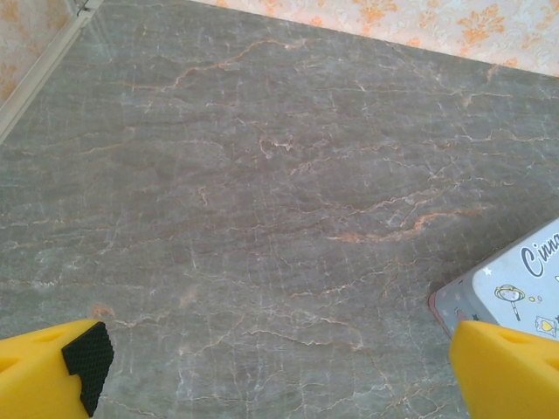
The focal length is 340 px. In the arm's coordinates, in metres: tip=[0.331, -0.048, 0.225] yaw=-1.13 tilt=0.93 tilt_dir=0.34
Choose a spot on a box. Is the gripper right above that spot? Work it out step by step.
Box: pixel (515, 288)
Going straight down, the gripper lands at: (251, 369)
Error right in the image ≈ 0.192 m
Error up in the image ≈ 0.051 m
Image right, in the arm's axes = (cos(yaw), sin(yaw)) = (cos(-1.13), sin(-1.13)) = (0.427, -0.904)
Image up, in the arm's axes = (-sin(yaw), cos(yaw)) = (0.904, 0.427)
Move = error right × image right + error up × image up = 0.192 × (0.427, -0.904) + 0.051 × (0.904, 0.427) = (0.128, -0.152) m
New position = tip + move = (0.331, -0.048) + (0.128, -0.152) = (0.459, -0.200) m
Length of the move = √(0.128² + (-0.152)²) = 0.199 m
Lined up (within 0.02 m)? 0.199 ≥ 0.02, so no
